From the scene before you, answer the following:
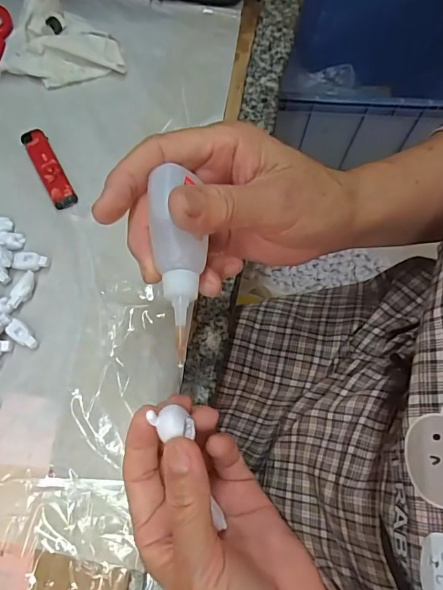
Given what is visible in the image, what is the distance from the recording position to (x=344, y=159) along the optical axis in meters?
1.19

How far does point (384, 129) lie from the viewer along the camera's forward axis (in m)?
1.14

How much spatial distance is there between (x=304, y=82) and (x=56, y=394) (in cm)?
146.4

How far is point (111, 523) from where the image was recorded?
9.29 inches

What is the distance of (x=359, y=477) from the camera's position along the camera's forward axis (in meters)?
0.30

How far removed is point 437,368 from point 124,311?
0.19 m

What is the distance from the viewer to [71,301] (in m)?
0.30

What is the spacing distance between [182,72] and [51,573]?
16.00 inches

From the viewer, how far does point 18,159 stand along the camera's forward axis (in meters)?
0.35

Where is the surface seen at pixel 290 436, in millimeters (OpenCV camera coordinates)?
(58, 121, 359)

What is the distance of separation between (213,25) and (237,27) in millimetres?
23

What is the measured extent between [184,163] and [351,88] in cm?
143.1

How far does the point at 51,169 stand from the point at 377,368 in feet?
0.98

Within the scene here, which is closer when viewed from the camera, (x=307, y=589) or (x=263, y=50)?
(x=307, y=589)

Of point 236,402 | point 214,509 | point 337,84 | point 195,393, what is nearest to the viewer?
point 214,509

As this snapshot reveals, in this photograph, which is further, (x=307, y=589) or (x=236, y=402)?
(x=236, y=402)

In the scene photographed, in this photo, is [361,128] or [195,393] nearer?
[195,393]

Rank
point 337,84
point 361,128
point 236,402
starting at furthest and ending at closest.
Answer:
point 337,84 → point 361,128 → point 236,402

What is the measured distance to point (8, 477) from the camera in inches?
9.52

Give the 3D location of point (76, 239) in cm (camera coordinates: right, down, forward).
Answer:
(-11.1, -4.1, 32.4)

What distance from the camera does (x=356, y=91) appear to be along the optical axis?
4.870ft

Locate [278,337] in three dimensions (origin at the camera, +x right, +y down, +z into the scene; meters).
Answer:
(0.049, 0.039, 0.386)

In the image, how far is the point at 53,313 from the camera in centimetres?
29.4
